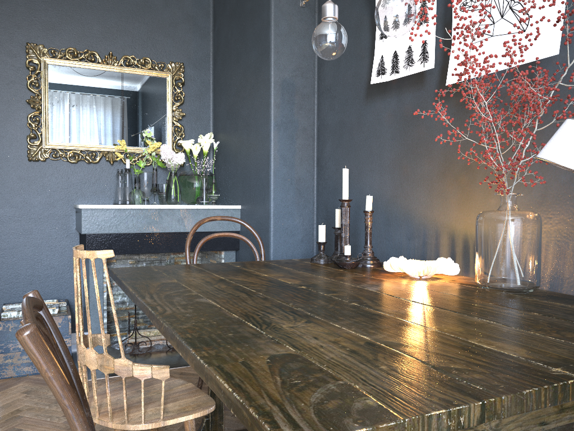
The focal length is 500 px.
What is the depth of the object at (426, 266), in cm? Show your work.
Edge pixels: (383, 267), (460, 268)
Actual span ≈ 26.5 cm
Span in pixels = √((460 - 383)² + (268 - 267)²) = 77 px
Depth = focal length · actual span / span in pixels = 500 · 26.5 / 77 = 172.1 cm
